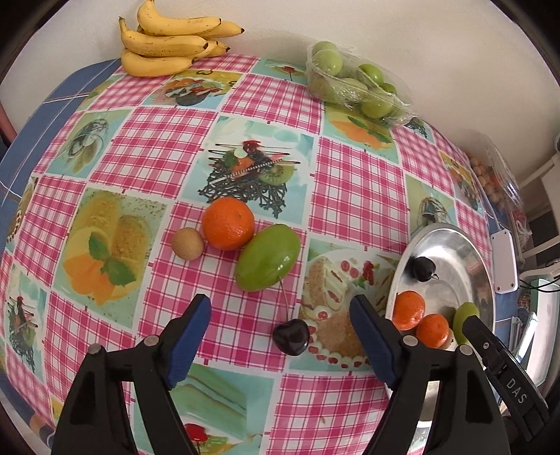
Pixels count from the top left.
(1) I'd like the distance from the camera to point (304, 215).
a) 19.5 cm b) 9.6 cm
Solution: a
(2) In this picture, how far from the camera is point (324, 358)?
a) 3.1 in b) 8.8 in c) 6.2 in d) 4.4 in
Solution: c
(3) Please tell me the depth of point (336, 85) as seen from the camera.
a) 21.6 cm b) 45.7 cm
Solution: a
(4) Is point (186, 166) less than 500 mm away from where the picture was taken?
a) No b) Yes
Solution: b
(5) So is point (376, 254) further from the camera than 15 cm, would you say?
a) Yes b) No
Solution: a
